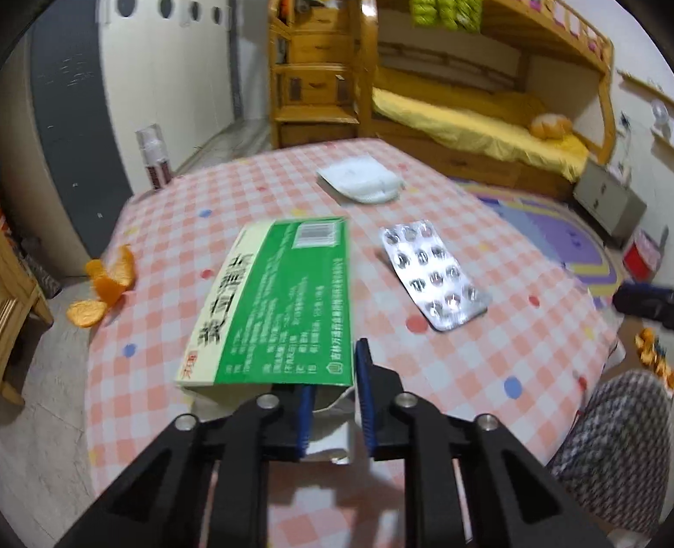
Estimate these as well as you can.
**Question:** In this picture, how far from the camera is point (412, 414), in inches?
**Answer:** 2.7 inches

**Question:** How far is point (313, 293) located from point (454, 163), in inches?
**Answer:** 56.8 inches

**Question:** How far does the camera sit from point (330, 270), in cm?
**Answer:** 14.0 centimetres

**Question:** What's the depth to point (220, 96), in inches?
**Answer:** 65.4 inches

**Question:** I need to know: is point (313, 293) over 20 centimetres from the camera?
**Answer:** no

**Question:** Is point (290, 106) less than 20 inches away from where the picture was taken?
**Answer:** no

